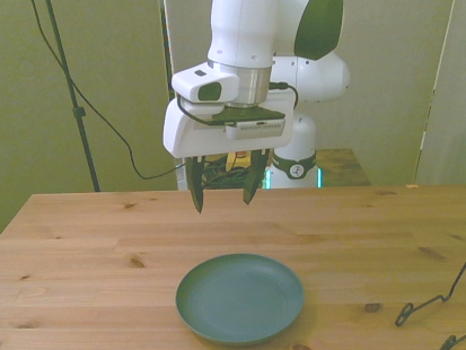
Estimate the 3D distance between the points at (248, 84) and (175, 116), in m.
0.103
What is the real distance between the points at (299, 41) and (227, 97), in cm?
13.7
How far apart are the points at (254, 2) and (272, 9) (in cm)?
2.7
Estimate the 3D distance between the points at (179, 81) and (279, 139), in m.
0.180
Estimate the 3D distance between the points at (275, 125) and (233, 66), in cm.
12.7
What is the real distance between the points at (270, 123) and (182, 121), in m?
0.142
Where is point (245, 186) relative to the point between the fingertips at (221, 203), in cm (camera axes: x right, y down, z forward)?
3.8, -2.7, 0.7
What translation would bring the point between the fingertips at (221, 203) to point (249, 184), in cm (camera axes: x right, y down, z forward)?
4.4, -3.0, -0.7
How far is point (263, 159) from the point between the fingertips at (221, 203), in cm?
9.5
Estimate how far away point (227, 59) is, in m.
0.555
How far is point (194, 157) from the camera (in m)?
0.624
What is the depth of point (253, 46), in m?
0.549
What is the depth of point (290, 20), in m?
0.594
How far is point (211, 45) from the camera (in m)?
0.571
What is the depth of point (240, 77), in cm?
56.2
